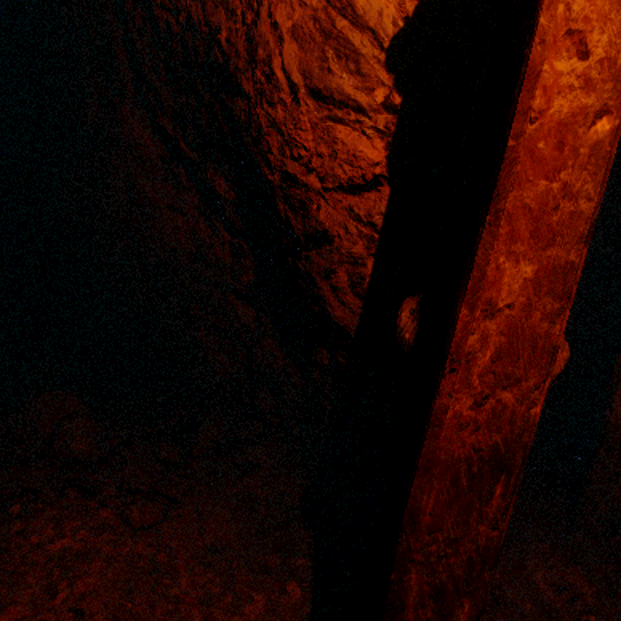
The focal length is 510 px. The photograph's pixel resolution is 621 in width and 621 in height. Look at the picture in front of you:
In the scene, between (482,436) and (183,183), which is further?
(183,183)

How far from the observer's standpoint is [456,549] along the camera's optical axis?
1209 millimetres

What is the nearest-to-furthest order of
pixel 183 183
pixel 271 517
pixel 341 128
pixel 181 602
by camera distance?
pixel 341 128 → pixel 181 602 → pixel 271 517 → pixel 183 183

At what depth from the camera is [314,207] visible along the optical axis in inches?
90.3

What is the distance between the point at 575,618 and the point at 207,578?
1.68 m

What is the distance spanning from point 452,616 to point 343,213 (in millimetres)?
1498

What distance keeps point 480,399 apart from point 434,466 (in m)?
0.18

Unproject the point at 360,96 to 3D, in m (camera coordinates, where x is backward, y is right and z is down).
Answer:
(-2.00, 0.21, -0.88)

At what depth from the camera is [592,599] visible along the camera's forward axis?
98.3 inches

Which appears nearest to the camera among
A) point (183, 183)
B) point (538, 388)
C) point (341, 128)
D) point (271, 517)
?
point (538, 388)

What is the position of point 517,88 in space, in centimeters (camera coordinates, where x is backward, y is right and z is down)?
(-92, 41, -44)

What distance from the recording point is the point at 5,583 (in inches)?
85.3

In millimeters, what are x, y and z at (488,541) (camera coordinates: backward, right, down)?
(-1194, 417, 519)

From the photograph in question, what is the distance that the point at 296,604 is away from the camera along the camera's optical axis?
239 centimetres

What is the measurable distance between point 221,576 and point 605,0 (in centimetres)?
254

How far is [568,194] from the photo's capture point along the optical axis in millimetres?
931

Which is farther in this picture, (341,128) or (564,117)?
(341,128)

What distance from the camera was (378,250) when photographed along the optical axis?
7.28 ft

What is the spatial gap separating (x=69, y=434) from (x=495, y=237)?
247 cm

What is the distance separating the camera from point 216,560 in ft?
8.27

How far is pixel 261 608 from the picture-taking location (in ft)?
7.77

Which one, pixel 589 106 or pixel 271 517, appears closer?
pixel 589 106

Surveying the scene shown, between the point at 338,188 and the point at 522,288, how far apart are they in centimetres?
132
